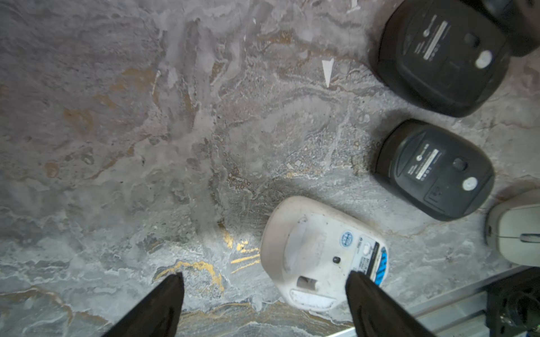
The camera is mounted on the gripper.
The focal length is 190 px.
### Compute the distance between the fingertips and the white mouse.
44 mm.

